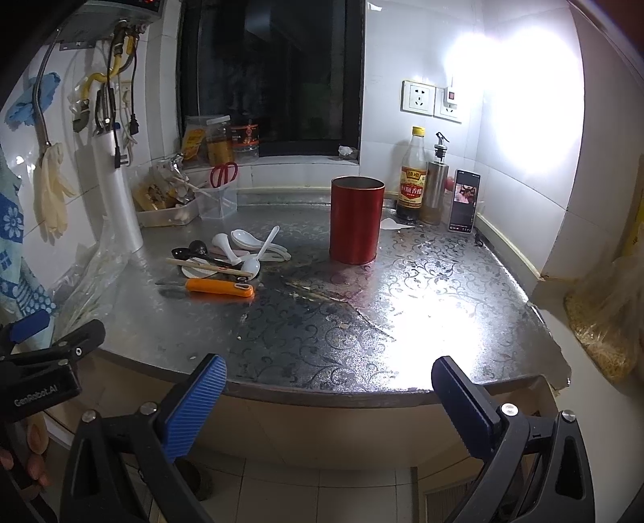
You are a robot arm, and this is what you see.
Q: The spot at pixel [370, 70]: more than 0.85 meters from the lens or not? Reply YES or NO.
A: NO
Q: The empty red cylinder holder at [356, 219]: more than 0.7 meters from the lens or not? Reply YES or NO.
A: NO
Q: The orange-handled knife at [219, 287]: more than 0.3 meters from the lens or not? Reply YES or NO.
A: YES
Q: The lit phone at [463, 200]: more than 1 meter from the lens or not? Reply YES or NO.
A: NO
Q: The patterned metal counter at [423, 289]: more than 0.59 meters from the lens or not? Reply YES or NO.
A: NO
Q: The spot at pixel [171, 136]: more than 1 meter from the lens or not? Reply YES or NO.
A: NO
